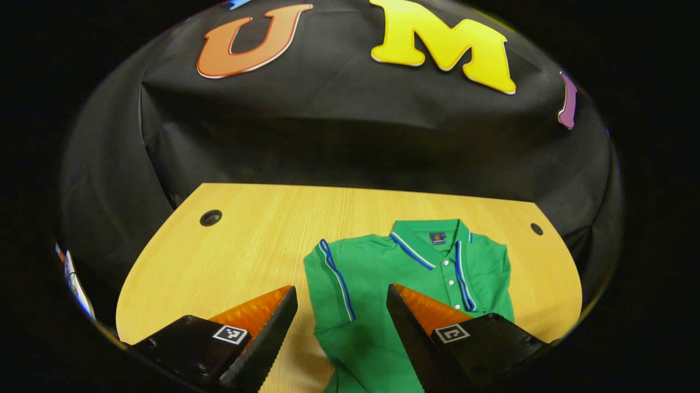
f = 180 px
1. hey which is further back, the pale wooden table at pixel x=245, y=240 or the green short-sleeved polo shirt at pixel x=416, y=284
pale wooden table
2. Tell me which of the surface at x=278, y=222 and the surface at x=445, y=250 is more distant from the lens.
surface at x=278, y=222
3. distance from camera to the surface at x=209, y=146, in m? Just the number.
0.378
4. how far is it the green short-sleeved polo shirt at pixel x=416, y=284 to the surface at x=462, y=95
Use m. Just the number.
0.439
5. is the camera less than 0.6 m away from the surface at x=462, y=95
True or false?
True
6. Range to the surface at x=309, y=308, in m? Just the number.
0.198
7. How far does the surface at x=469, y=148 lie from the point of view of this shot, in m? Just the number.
0.352
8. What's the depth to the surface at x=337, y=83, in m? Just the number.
0.285
